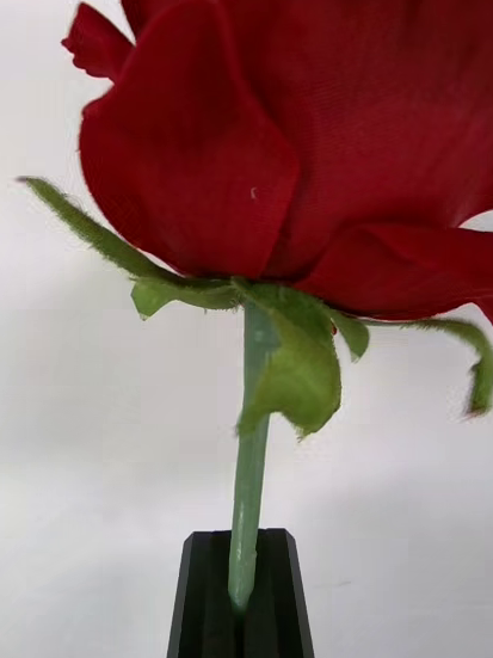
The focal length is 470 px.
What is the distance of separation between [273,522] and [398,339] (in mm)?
78

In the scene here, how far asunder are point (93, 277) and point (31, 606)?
0.402 feet

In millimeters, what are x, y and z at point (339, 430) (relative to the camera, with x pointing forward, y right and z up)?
(168, 33, -36)

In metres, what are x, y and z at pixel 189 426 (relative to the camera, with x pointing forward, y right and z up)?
(0.169, -0.021, -0.035)

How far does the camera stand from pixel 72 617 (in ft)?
0.56

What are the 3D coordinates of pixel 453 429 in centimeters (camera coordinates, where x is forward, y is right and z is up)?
(16.8, 7.2, -3.5)

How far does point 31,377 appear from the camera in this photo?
170 millimetres

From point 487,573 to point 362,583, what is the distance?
4.4 centimetres

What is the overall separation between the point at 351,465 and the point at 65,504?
0.342 feet

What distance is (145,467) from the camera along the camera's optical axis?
0.17 meters

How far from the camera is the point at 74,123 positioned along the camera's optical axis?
167mm

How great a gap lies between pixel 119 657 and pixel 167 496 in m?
0.06

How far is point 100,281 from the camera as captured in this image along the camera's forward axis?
0.553 ft

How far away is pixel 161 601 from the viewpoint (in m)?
0.17

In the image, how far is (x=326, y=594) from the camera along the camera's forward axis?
0.557 feet

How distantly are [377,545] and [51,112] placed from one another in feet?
0.64

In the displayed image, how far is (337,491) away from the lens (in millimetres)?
169

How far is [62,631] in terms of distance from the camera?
0.17m
